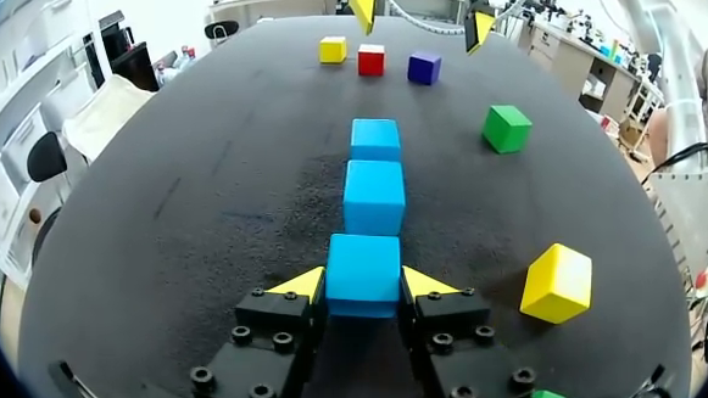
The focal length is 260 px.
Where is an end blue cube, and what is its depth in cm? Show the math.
Location: (362, 273)
Endpoints: (325, 274), (400, 278)
Apparent size = sqrt((400 - 325)**2 + (278 - 274)**2) = 75 px
Real size ~ 2.9 cm
Distance from the camera = focal length * real size / apparent size = 260 * 2.9 / 75 = 10.1 cm
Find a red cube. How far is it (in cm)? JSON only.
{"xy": [373, 59], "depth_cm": 28.2}
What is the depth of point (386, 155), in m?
0.153
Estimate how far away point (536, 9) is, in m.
1.370
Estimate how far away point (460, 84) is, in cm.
29.2
